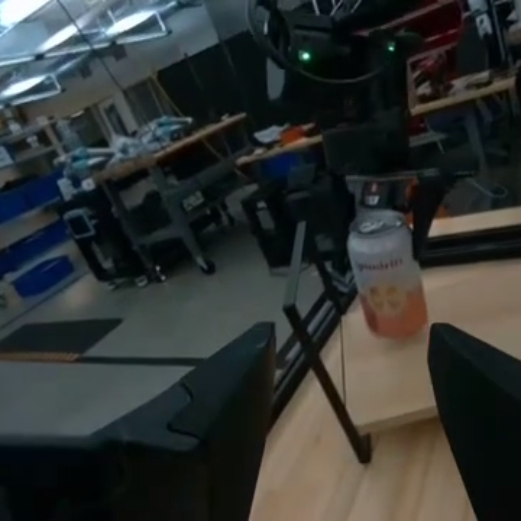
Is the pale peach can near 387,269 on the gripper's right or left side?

Right

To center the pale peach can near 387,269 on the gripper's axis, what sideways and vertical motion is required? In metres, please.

Right: 0.057 metres, down: 0.099 metres

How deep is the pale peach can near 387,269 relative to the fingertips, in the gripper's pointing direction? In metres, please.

0.316 metres

